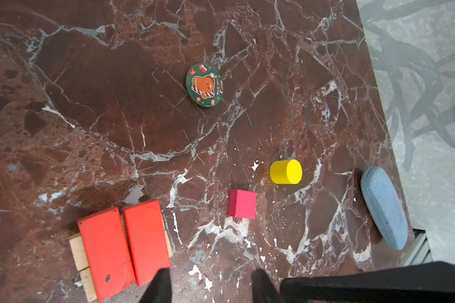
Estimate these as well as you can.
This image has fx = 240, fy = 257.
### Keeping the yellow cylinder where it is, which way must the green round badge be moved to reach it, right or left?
right

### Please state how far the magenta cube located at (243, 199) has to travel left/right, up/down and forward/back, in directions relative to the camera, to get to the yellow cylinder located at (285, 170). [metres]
0.057 right, then 0.030 up, then 0.026 forward

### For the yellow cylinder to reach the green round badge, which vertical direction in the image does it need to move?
up

